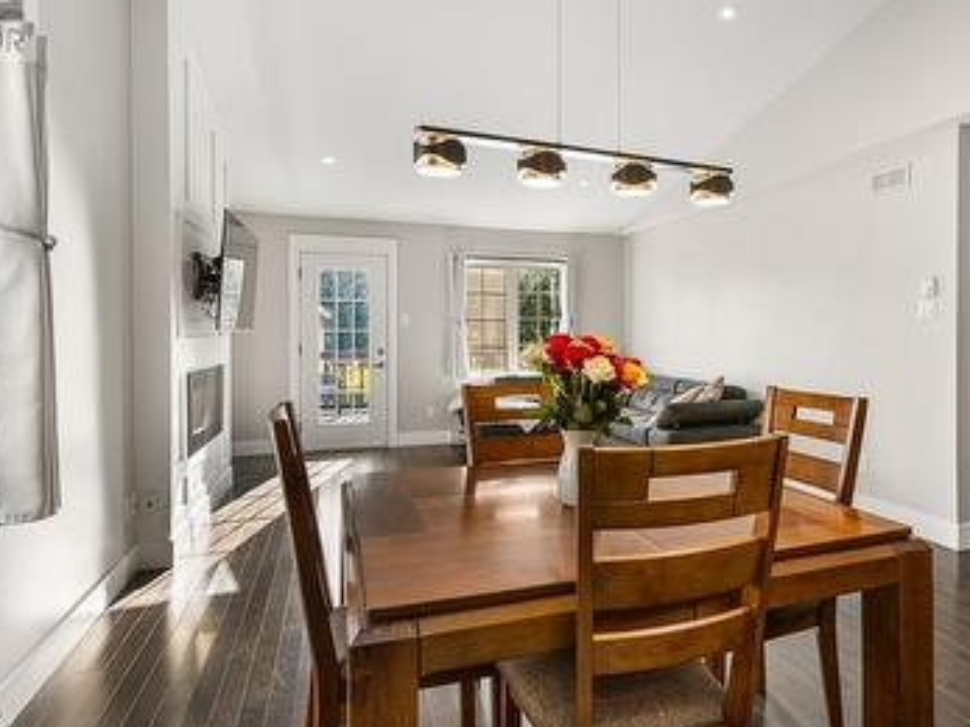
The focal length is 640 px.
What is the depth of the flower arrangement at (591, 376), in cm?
177.8
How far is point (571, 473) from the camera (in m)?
1.766
